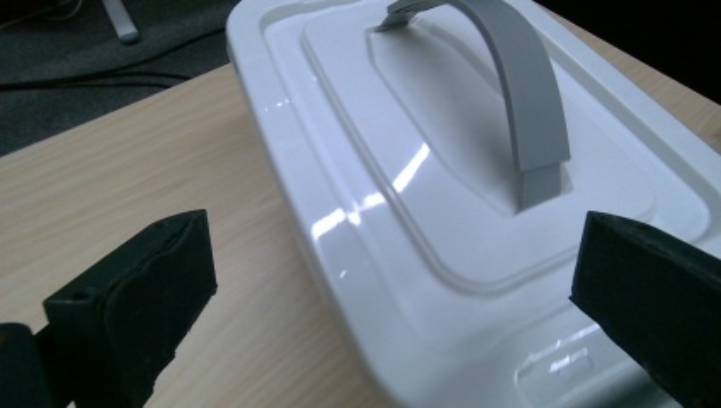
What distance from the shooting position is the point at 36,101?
48.23 inches

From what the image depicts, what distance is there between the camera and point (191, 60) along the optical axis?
1.354 metres

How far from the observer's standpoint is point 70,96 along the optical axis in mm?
1241

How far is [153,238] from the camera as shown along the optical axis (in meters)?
0.071

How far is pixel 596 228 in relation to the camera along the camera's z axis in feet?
0.253

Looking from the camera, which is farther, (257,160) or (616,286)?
(257,160)

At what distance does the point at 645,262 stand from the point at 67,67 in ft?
5.735

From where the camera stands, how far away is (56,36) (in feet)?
4.619

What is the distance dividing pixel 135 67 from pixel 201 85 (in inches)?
48.24

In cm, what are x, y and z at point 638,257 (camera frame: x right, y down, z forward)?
(5.2, 1.0, 6.9)

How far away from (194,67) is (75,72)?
1.367 ft

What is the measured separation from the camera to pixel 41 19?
146.3 centimetres

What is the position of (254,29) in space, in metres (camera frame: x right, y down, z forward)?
(-0.062, -0.102, 0.215)

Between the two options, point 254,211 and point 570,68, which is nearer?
point 570,68

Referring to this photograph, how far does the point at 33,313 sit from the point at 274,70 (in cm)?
22.7

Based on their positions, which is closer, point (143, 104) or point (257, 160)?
point (257, 160)

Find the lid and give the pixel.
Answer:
(476, 170)

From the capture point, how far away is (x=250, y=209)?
0.941 feet
